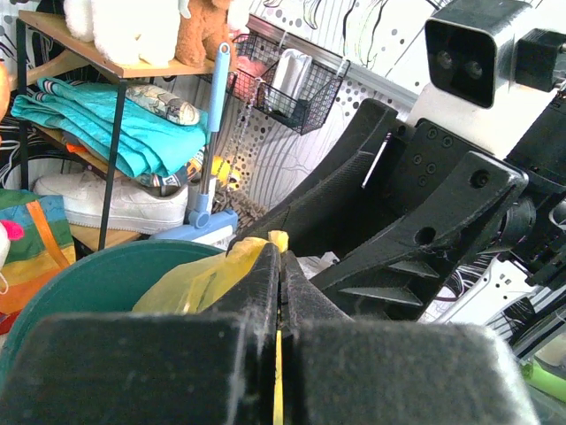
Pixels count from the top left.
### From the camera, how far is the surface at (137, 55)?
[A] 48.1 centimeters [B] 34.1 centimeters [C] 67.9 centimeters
A

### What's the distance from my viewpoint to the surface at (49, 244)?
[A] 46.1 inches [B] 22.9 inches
B

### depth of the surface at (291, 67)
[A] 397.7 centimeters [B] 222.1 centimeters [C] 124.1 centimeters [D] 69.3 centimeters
D

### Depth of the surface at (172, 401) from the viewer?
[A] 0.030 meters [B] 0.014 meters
A

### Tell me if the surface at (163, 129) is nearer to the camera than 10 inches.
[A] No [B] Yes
A

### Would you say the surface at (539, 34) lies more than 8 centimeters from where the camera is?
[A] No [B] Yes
B

